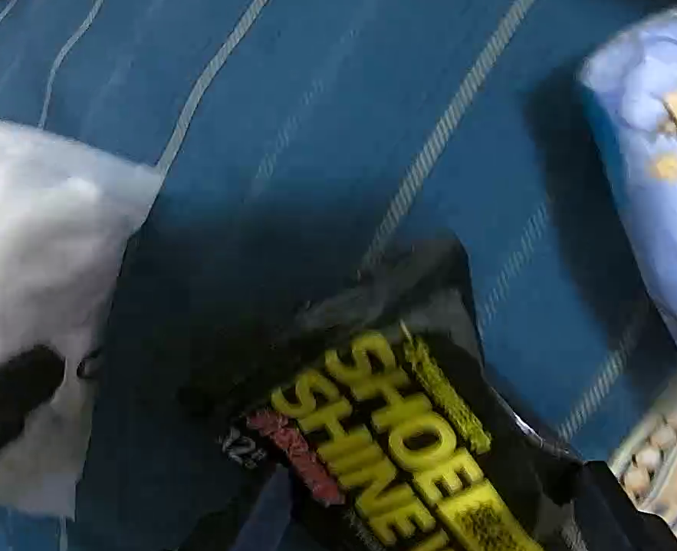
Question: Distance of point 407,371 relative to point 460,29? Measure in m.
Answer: It's about 0.071 m.

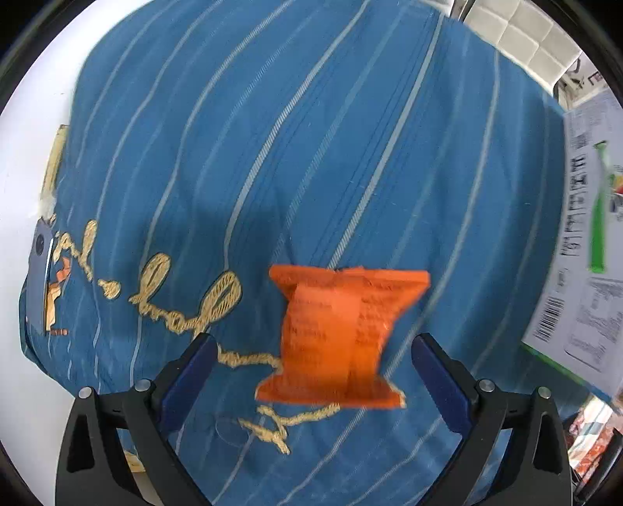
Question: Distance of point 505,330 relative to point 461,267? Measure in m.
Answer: It's about 0.074 m.

